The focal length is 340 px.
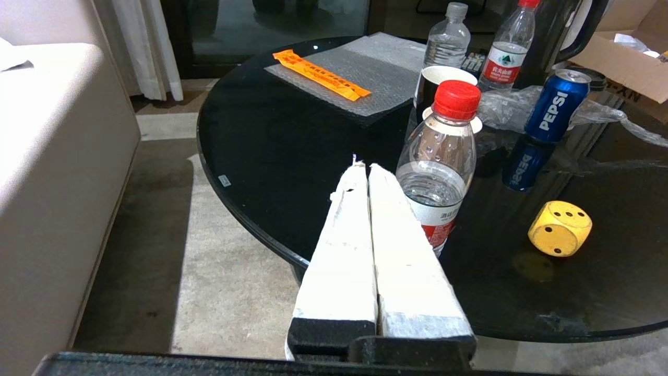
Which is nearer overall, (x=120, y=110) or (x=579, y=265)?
(x=579, y=265)

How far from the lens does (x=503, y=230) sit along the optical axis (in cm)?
43.5

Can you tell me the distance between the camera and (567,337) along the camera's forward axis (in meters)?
0.332

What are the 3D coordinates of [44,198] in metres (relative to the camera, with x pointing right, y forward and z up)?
(-0.445, 0.518, -0.004)

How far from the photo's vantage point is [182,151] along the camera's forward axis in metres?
1.233

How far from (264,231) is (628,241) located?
470 mm

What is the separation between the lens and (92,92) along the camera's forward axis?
71.8 cm

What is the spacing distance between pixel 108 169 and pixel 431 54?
725mm

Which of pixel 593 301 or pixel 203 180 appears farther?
pixel 203 180

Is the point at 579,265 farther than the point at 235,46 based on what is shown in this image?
No

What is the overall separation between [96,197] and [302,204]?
50.4cm

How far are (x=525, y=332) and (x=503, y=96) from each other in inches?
17.83

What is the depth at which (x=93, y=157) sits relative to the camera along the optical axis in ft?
2.245

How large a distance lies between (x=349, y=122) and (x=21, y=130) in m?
0.531

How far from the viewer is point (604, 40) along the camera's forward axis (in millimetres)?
1591

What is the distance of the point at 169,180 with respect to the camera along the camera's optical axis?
111.2 cm

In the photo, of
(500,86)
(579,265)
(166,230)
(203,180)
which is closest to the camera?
(579,265)

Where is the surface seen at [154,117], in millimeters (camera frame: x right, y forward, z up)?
(-743, 1402, 326)

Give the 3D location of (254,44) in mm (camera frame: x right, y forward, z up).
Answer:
(-380, 1630, 734)

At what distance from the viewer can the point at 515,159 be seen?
1.842 feet

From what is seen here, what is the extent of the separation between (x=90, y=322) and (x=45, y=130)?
0.439 m

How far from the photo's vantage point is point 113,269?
0.850m

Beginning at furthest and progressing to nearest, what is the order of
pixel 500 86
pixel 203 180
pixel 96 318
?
pixel 203 180 > pixel 96 318 > pixel 500 86
